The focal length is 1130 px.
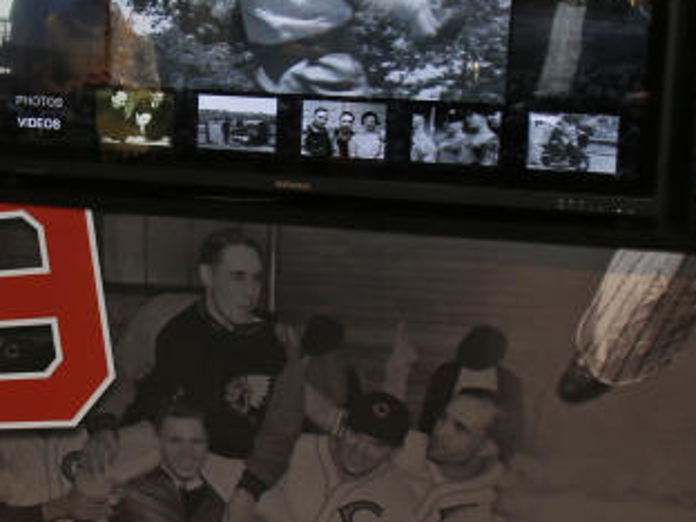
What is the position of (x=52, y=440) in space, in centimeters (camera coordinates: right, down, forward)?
(-84, 51, 316)

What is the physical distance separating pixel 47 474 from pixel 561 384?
4.65 feet

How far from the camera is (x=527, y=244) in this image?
2894 mm

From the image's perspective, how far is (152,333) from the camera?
3.06 meters

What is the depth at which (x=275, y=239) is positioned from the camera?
2.98 m

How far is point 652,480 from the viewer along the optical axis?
297cm

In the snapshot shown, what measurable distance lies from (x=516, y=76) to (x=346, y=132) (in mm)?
427

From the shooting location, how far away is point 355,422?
9.91ft

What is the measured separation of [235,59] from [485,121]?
644 mm

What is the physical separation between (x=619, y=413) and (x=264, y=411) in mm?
880

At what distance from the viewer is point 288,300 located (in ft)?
9.86

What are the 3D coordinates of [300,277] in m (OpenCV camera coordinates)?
(-0.13, 0.04, 2.99)

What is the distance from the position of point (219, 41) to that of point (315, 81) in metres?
0.27

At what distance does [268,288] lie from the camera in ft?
9.86

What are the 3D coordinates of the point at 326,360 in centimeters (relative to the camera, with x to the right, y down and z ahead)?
(-7, 26, 301)

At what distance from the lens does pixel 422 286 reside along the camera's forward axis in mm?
2945

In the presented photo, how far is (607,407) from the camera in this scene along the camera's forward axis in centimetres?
294

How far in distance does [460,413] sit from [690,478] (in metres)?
0.55
